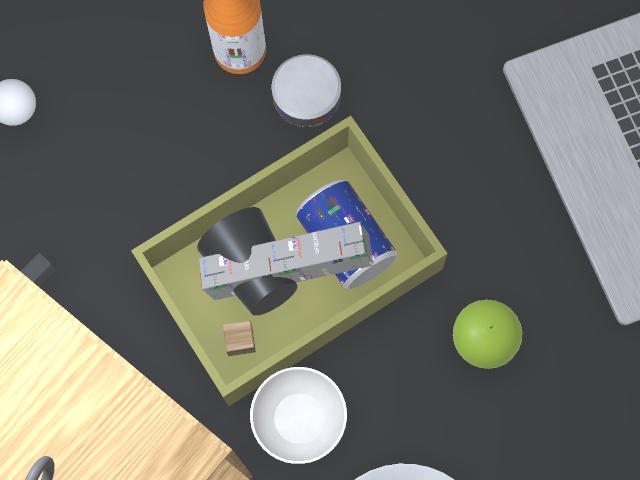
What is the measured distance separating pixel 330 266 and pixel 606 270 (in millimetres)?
337

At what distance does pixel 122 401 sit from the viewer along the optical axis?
1.158m

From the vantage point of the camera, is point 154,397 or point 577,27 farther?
point 577,27

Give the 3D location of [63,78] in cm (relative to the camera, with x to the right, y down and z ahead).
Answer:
(-32.1, -20.2, 156.0)

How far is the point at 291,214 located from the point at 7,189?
13.74 inches

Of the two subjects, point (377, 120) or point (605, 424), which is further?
point (377, 120)

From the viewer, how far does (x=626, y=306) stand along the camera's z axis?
4.794 feet

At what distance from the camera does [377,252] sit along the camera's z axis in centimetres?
141.7

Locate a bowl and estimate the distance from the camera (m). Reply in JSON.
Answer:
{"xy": [298, 415], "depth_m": 1.440}

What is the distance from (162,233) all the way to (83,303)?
14.2 centimetres

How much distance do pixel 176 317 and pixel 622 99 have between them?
60.7 cm

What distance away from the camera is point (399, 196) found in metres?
1.435

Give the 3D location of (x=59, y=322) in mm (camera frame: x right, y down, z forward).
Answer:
(-246, 78, 1179)

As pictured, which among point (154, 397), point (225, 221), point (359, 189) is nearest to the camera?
point (154, 397)

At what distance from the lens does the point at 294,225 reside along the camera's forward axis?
4.928ft

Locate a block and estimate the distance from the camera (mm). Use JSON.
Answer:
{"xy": [239, 338], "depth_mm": 1433}

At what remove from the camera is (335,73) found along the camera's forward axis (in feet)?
4.987

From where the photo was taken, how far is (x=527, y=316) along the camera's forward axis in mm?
1472

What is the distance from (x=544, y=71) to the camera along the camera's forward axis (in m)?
1.542
